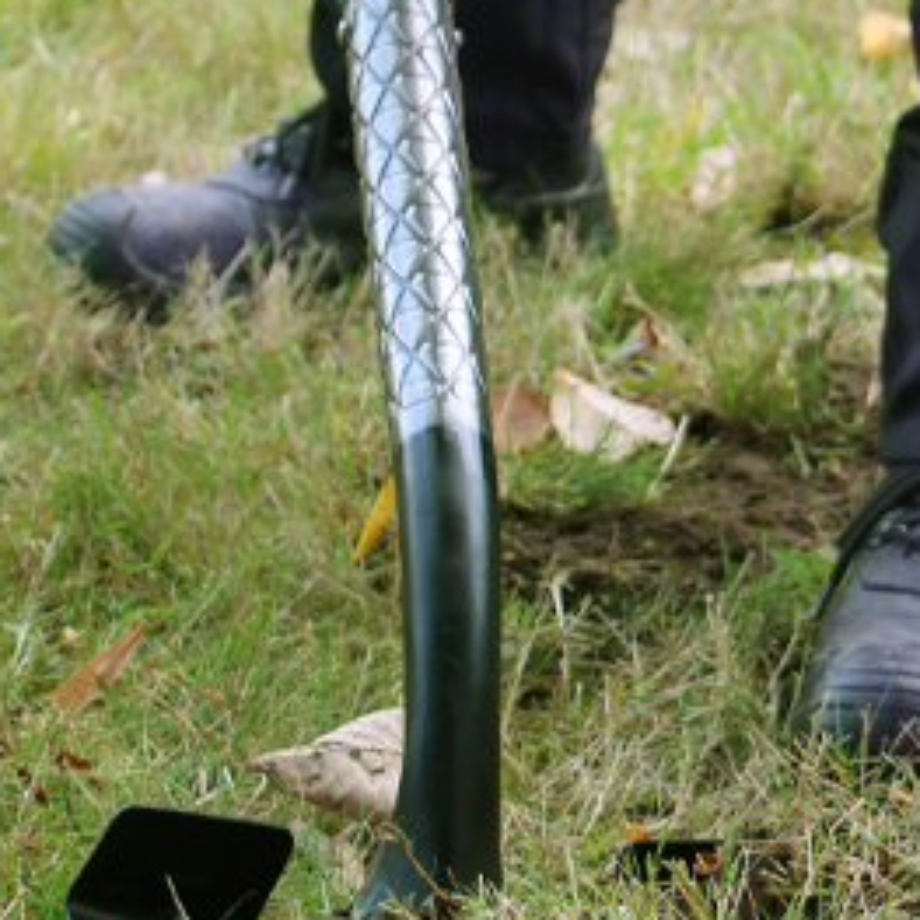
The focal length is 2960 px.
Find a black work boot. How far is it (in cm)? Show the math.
Position in the image: (288, 215)
Edges: (50, 236), (603, 180)
Apparent size = √((603 - 50)² + (236 - 180)²) = 556 px
True size ≈ 31.0 cm
Depth = focal length × true size / apparent size = 2960 × 31.0 / 556 = 165.0 cm
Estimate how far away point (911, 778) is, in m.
1.218
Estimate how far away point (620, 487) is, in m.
1.468
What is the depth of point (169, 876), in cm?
108.6
